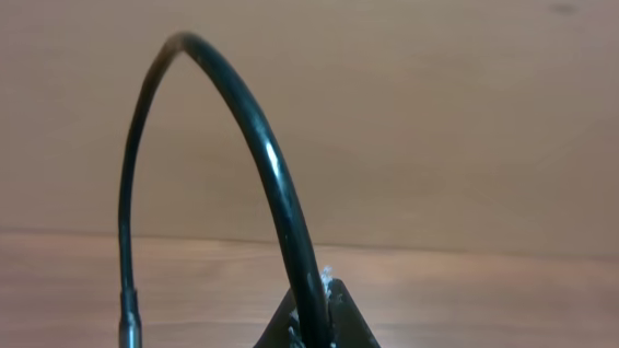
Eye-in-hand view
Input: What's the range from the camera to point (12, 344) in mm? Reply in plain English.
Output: In this image, the depth of point (12, 344) is roughly 552 millimeters.
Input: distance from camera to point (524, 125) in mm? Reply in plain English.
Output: From where the picture was taken, point (524, 125) is about 546 millimeters away.
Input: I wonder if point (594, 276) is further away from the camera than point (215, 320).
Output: Yes.
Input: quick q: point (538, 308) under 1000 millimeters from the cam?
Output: Yes.
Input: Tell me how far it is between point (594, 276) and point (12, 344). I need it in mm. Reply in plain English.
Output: The real-world distance between point (594, 276) and point (12, 344) is approximately 1111 millimeters.
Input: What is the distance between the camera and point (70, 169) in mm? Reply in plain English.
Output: In this image, the depth of point (70, 169) is roughly 587 millimeters.
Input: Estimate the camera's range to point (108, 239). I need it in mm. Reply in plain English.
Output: Point (108, 239) appears at a camera distance of 691 millimeters.
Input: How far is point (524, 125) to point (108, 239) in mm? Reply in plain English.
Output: In the real scene, point (524, 125) and point (108, 239) are separated by 765 millimeters, point to point.
